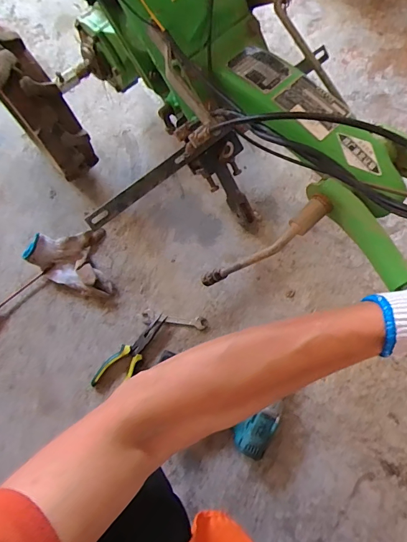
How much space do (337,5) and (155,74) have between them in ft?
2.356

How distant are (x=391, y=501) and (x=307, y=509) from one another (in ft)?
0.514

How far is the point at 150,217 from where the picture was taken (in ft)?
2.729

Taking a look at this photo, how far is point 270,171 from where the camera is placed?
2.876ft

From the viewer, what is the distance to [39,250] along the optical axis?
742 mm

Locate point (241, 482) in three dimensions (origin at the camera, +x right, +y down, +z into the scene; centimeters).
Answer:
(7.1, 39.2, 70.5)

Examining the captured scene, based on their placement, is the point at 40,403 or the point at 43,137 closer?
the point at 43,137

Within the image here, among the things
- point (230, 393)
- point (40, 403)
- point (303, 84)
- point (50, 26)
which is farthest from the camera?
point (50, 26)

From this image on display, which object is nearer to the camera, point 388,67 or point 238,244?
point 238,244

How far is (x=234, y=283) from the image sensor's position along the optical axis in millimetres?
799

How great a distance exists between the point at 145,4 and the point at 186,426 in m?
0.428

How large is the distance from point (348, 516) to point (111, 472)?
0.618m

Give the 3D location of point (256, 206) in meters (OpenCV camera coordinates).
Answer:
(0.119, -0.144, 0.851)

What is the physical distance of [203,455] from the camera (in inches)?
28.15

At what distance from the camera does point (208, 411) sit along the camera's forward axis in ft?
1.018

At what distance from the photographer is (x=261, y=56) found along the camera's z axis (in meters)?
0.473

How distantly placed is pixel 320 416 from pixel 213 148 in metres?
0.555

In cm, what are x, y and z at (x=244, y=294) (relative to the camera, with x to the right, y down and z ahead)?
(8.7, 4.9, 79.7)

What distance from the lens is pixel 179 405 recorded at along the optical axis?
0.299 meters

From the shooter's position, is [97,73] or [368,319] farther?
[97,73]

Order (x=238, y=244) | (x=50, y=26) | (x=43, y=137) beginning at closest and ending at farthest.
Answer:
(x=43, y=137), (x=238, y=244), (x=50, y=26)

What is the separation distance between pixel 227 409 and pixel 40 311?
0.573m

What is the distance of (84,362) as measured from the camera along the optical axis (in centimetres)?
75.1
